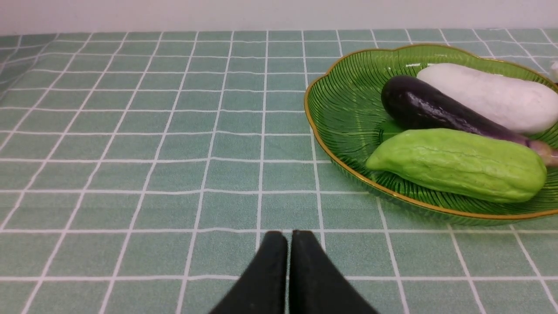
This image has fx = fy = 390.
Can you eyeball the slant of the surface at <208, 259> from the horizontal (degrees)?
Approx. 0°
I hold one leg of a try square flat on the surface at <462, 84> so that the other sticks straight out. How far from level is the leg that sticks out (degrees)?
Approx. 65°
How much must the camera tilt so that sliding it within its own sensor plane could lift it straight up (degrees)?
Approx. 40°
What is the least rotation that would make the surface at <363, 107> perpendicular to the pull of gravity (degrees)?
Approx. 9°
